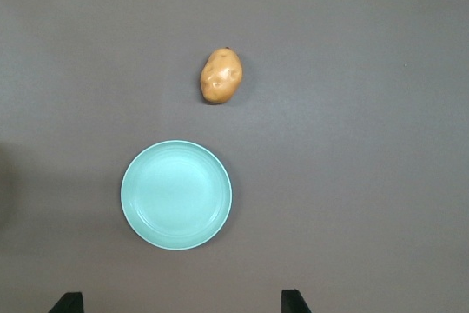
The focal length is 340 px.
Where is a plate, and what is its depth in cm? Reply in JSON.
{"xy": [177, 189], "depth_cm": 61.3}
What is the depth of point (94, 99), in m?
0.605
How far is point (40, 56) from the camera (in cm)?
59.7
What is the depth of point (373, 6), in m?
0.588
